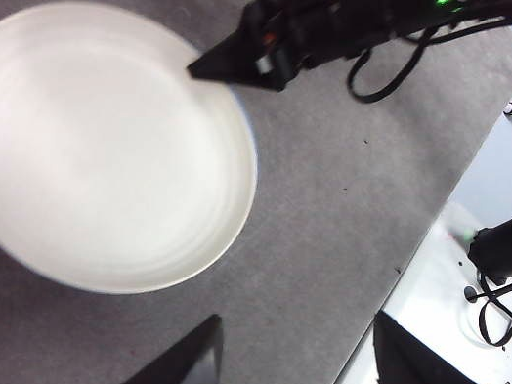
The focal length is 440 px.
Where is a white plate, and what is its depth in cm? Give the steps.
Pixel: (119, 175)
Edge pixels: (119, 9), (119, 292)
Size in pixels = 292 - 9 = 283 px
Physical size ≈ 19.8 cm
Depth = focal length · physical size / size in pixels = 440 · 19.8 / 283 = 30.8 cm
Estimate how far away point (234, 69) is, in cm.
32.4
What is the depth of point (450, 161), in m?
0.599
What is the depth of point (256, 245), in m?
0.409
